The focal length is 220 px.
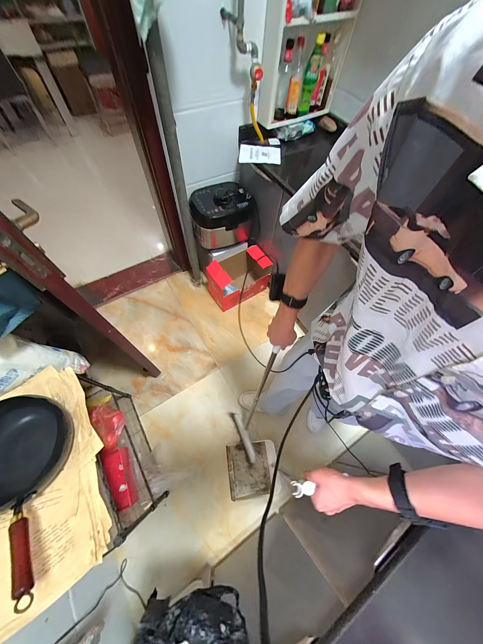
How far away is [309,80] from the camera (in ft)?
3.288

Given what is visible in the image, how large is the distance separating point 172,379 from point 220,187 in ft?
3.579

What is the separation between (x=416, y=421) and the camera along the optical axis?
32.5 cm

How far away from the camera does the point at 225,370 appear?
137.2 centimetres

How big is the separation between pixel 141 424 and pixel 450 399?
4.173ft

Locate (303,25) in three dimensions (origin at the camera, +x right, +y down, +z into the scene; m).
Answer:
(0.226, -1.073, 0.808)

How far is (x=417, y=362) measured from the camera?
0.885 feet

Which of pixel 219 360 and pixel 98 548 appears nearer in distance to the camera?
pixel 98 548

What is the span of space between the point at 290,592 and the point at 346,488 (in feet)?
1.461

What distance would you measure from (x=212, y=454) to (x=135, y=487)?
37.5cm

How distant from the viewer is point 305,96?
3.376ft

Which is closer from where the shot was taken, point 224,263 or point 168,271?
point 224,263

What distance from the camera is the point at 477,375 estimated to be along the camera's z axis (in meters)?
0.217

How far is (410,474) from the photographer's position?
1.249 feet

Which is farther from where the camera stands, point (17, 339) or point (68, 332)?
point (68, 332)

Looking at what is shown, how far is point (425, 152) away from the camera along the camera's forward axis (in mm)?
173

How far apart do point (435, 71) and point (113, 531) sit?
3.151 ft

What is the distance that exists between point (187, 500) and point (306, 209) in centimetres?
128.8

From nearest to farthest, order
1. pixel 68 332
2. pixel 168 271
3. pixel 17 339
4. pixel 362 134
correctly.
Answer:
pixel 362 134, pixel 17 339, pixel 68 332, pixel 168 271

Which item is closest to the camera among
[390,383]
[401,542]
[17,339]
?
[390,383]

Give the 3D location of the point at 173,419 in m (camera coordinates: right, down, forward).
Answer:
(-0.367, 0.527, 1.206)

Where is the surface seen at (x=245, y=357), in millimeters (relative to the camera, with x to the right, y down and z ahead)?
(25, 224, 1392)

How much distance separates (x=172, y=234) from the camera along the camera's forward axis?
1.593 m
